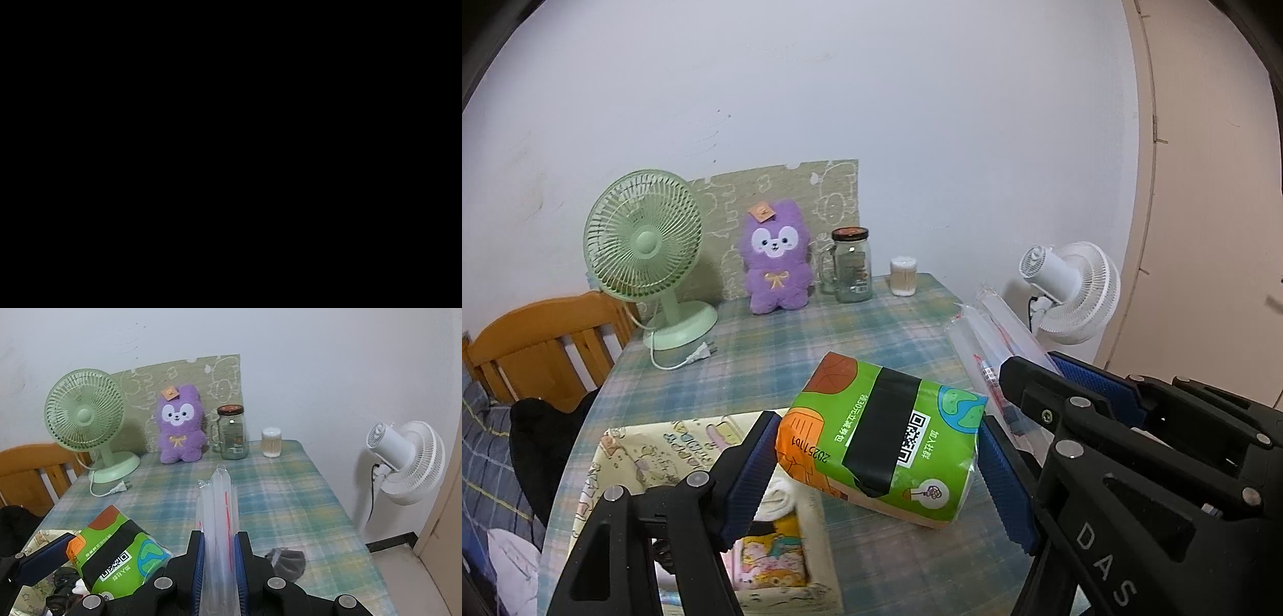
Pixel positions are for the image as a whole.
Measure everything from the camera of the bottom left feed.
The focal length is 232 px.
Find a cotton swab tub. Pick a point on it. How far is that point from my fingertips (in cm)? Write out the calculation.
Where the fingertips would meet: pixel (220, 544), depth ≈ 12.9 cm
Cotton swab tub: pixel (272, 442), depth ≈ 60.4 cm
Forward = object depth − fingertip depth = 60.4 − 12.9 = 47.5 cm
Right of the fingertips ≈ 14.3 cm
Down from the fingertips ≈ -14.0 cm
Distance = √(forward² + right² + down²) = √(47.5² + 14.3² + (-14.0)²) = 51.5 cm
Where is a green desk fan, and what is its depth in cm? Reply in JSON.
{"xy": [84, 417], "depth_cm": 46.8}
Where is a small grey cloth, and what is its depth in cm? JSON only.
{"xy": [286, 560], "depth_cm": 29.1}
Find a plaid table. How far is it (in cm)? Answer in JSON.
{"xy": [277, 493], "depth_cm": 48.4}
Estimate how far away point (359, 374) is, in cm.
60.1
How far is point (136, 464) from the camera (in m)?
0.668
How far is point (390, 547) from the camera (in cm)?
105.6
